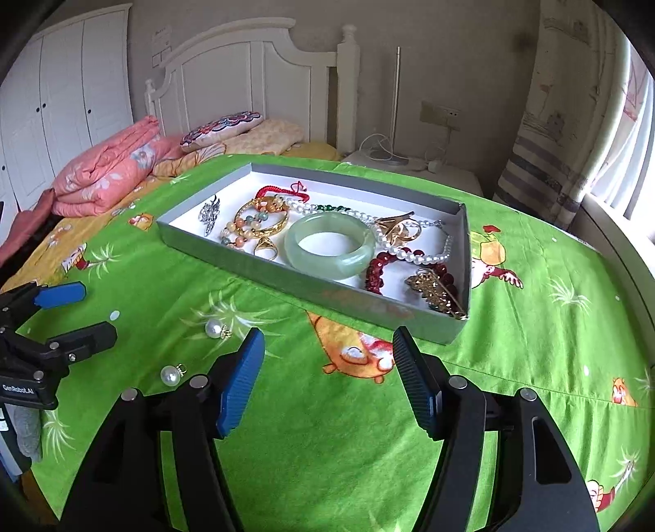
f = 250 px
Which of the point at (479, 333) or the point at (217, 145) is the shorter distance from the camera? -> The point at (479, 333) is nearer the lens.
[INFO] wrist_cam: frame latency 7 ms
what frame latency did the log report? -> 7 ms
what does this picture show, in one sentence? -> Robot grippers are positioned around an open box of assorted jewellery on a green cartoon-print cloth in a bedroom.
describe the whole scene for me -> A grey tray of jewellery sits on a green patterned cloth in a bedroom, with two pearl earrings lying outside it. Black gripper jaws with blue tips reach in from the bottom and left. A white headboard, pillows, folded pink bedding and a white wardrobe are in the background.
Need depth of the point located at (436, 292) from the camera. Measure in m. -> The point located at (436, 292) sits about 0.17 m away.
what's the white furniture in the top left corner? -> a wardrobe
